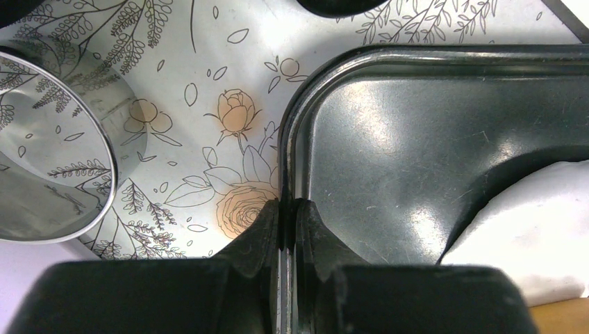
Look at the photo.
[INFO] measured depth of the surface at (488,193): 165 millimetres
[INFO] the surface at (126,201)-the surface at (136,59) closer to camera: The surface at (136,59)
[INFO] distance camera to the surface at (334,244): 88 millimetres
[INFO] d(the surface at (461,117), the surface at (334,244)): 97 millimetres
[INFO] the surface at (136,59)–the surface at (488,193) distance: 185 millimetres
